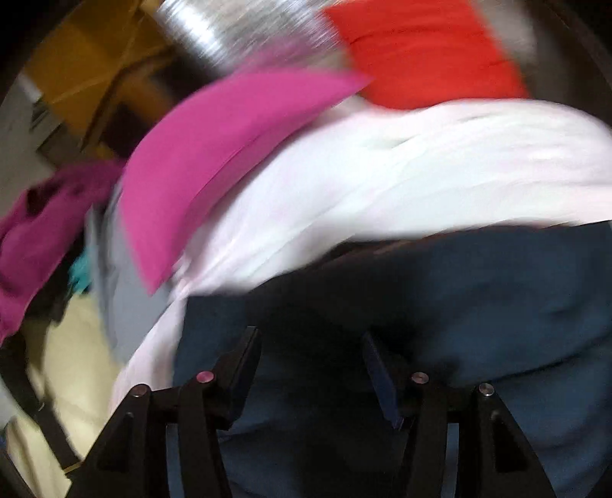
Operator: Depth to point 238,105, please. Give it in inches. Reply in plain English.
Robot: It's 8.9 inches away.
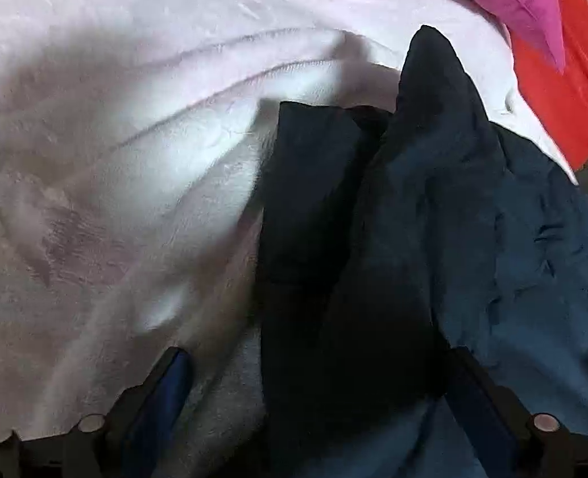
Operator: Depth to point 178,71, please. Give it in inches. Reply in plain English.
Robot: It's 6.1 inches away.
